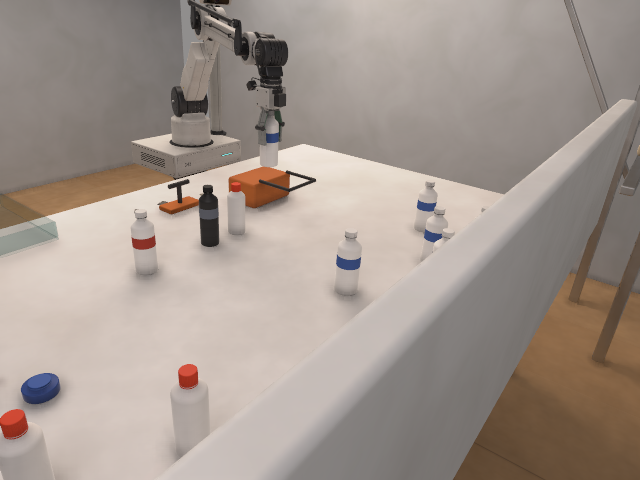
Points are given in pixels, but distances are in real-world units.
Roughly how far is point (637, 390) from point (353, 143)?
238.7cm

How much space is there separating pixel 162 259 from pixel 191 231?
0.629ft

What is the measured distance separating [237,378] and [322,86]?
3113mm

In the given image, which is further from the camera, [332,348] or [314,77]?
[314,77]

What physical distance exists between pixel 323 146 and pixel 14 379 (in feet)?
10.468

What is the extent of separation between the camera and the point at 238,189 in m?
1.454

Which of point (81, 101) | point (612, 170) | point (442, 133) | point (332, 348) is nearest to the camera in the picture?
point (332, 348)

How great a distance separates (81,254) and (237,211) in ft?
1.462

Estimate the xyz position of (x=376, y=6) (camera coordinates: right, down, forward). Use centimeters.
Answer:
(37.7, -155.7, 324.4)

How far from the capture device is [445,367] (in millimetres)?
456

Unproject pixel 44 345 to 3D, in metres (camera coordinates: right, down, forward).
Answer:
(-0.561, 0.215, 0.991)

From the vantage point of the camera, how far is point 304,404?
0.280 metres

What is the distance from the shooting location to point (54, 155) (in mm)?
3859

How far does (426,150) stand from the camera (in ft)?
11.034

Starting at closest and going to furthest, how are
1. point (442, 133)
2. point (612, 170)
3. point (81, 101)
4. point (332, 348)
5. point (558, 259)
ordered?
1. point (332, 348)
2. point (558, 259)
3. point (612, 170)
4. point (442, 133)
5. point (81, 101)

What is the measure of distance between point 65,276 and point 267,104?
2.319ft

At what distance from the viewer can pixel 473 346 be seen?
0.536m

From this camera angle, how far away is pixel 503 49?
2.871 meters

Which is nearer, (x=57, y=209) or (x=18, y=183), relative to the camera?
(x=57, y=209)

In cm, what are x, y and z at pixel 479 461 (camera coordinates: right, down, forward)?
(56.4, 78.3, 172.0)

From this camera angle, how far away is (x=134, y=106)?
429.8 cm

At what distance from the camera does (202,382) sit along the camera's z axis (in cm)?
74.1

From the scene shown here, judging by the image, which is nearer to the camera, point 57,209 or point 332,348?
point 332,348
